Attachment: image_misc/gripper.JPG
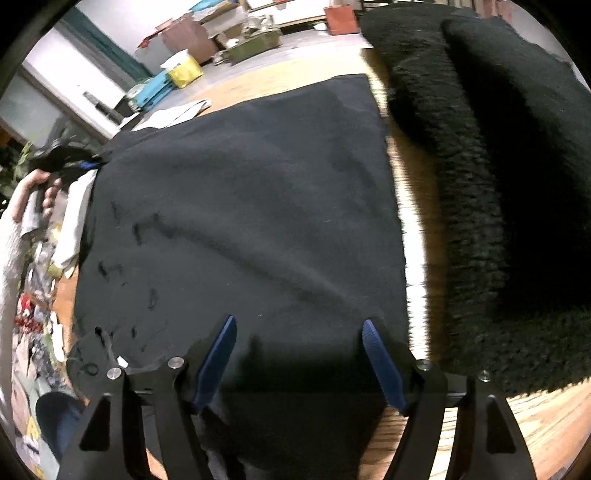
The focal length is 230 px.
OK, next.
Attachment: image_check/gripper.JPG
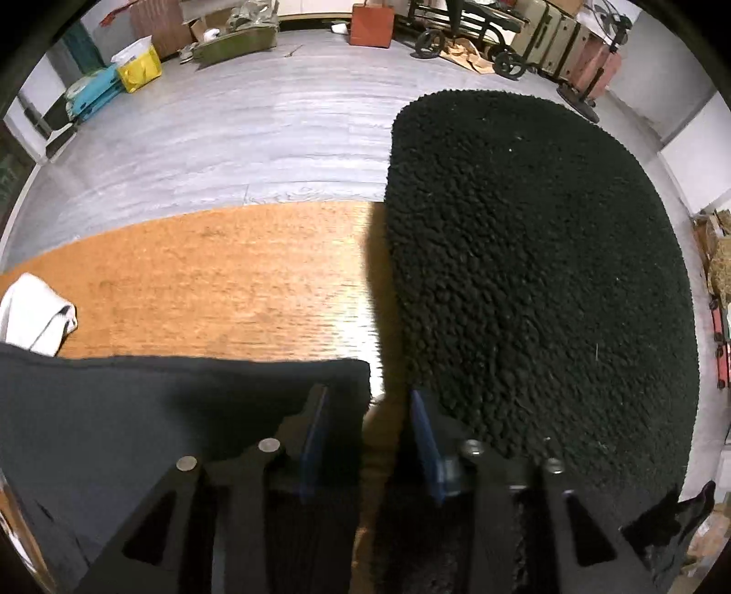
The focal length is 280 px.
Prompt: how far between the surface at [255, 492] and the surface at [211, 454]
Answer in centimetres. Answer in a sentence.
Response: I get 10.1 centimeters.

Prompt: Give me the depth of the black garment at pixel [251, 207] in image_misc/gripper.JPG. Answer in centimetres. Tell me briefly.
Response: Roughly 17.8 centimeters.

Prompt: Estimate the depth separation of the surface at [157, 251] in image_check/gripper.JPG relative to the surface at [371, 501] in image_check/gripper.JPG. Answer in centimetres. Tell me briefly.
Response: Around 2.7 centimeters deeper.

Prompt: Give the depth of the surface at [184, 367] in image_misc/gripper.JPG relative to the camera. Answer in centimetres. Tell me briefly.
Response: Around 6.9 centimeters.

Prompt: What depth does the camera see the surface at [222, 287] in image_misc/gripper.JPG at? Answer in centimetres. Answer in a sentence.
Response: That's 16.6 centimeters.

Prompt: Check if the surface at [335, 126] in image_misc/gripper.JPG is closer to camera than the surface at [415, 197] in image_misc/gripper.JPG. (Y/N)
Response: N.

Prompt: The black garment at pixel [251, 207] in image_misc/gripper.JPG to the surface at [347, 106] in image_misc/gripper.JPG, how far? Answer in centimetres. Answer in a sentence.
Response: The distance is about 14.0 centimeters.

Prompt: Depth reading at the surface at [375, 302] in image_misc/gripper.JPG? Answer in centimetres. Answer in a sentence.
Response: It's roughly 13.8 centimeters from the lens.

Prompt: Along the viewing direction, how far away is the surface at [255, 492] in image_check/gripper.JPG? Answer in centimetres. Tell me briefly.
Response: Roughly 5.2 centimeters.

